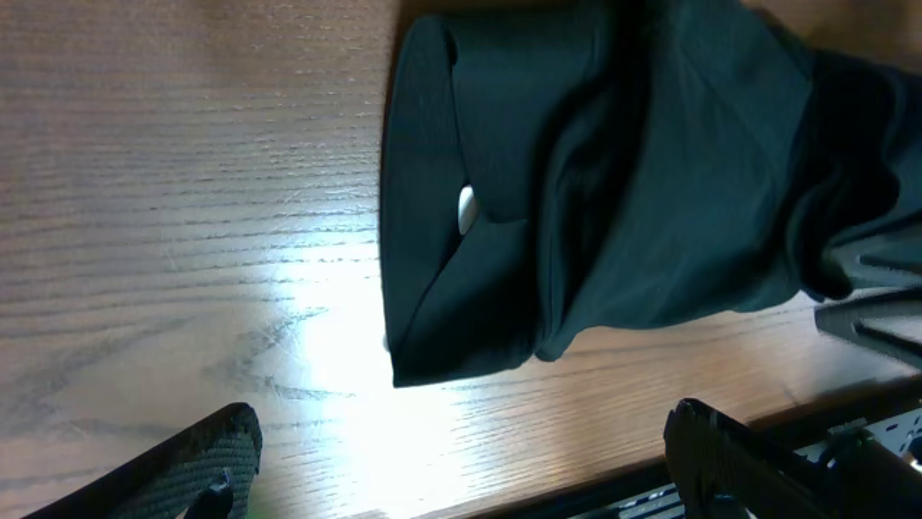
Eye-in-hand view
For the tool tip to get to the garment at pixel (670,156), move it 101 mm right, 18 mm up and 155 mm forward.
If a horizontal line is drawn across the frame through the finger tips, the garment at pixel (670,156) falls above it.
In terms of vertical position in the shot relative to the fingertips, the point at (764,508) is further down.
